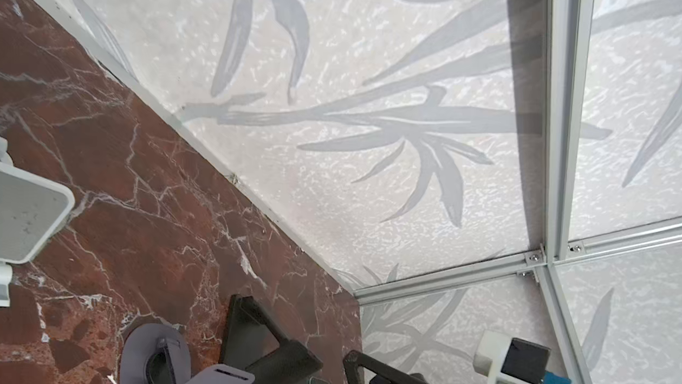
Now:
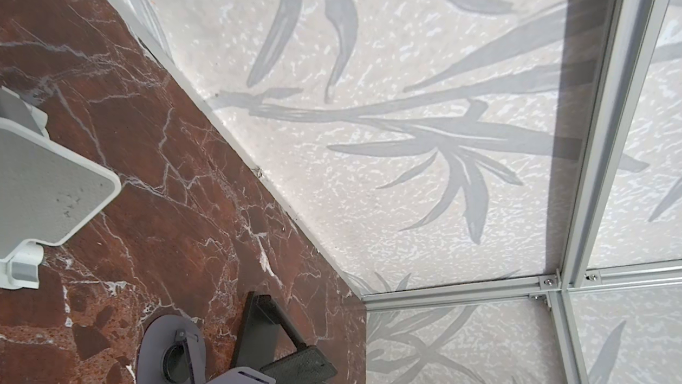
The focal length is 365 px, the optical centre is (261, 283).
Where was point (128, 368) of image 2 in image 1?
[110, 378]
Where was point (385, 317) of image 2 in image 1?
[379, 309]
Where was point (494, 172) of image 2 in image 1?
[464, 154]
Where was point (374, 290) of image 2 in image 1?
[365, 284]
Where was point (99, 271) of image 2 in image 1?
[73, 286]
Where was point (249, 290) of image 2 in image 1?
[231, 293]
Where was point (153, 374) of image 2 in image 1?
[136, 382]
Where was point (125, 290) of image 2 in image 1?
[101, 303]
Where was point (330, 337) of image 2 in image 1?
[322, 334]
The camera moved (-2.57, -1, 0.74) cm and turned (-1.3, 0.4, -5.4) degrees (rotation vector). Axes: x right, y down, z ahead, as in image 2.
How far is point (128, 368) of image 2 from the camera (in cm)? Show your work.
In image 1: (110, 378)
Lens distortion: small
Corrected for the turn = (110, 378) rotated by (1.3, -0.4, 5.4) degrees = (100, 355)
Disparity in x = 100 − 128 = -28 px
Pixels from centre = 100 − 261 = -161 px
Depth = (focal length × move right − pixels from centre × move ahead) / disparity = (365 × (-2.57) − (-161) × 0.74) / (-28) = (-938.05 − (-119.14)) / (-28) = -818.91 / (-28) = 29.2 cm
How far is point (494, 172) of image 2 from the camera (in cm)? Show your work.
In image 1: (464, 154)
Lens distortion: small, but non-square pixels can throw off triangulation
Depth by eye ≈ 51.2 cm
